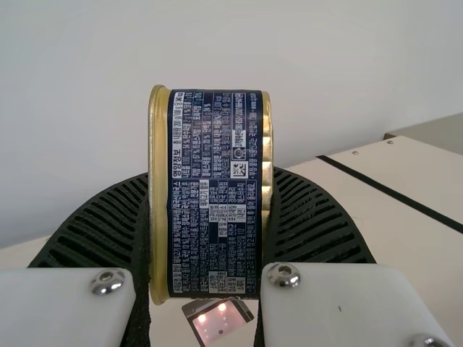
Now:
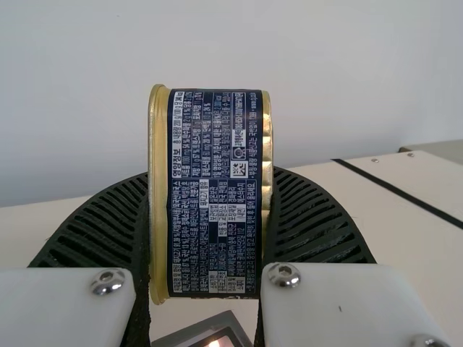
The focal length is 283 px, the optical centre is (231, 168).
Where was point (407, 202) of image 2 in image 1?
[376, 189]
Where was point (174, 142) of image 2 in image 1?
moved
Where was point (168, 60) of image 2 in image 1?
hidden
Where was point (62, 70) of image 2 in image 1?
[94, 124]
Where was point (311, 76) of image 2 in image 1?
[289, 91]
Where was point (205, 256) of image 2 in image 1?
moved
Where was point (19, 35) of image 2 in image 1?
[63, 107]
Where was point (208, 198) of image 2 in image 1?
moved
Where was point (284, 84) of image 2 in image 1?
hidden
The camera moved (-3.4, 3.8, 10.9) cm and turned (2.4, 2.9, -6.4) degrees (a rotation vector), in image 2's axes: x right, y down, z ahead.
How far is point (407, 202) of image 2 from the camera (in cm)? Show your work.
In image 1: (376, 189)
Lens distortion: small
Without the rotation = (376, 189) rotated by (-2.4, -2.9, 6.4) degrees = (355, 215)
Disparity in x = 355 - 407 = -52 px
Pixels from centre = 355 - 231 = 124 px
Depth = (focal length * move right - pixels from centre * move ahead) / disparity = (283 * (-3.4) - 124 * 10.9) / (-52) = (-962.2 - 1351.6) / (-52) = -2313.8 / (-52) = 44.5 cm
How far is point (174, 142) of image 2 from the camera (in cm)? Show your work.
In image 1: it moved, so can't triangulate
Depth by eye: about 10.2 cm
